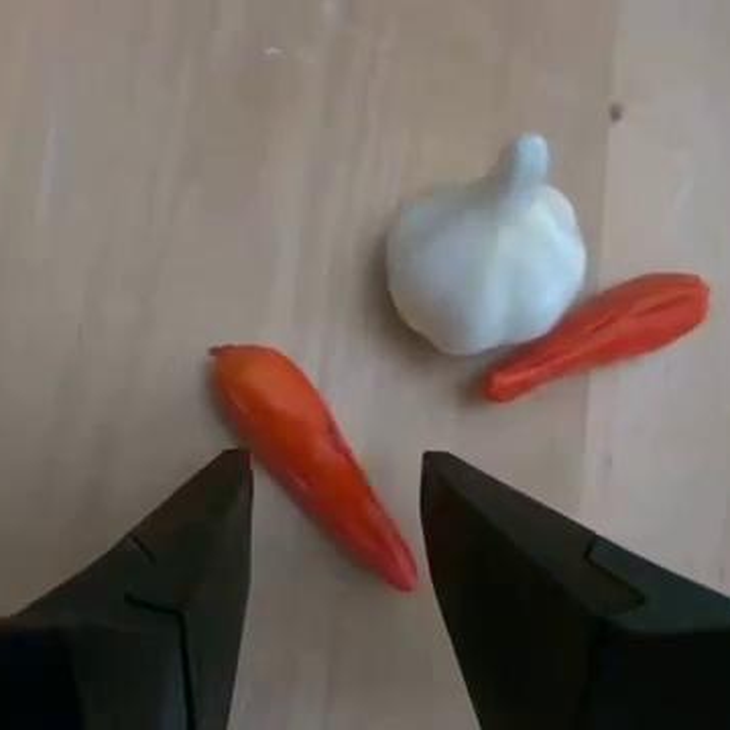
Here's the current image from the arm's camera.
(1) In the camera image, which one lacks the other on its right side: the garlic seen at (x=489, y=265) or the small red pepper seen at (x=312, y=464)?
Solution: the garlic
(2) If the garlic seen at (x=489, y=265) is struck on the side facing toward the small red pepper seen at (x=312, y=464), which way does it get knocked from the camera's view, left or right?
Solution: right
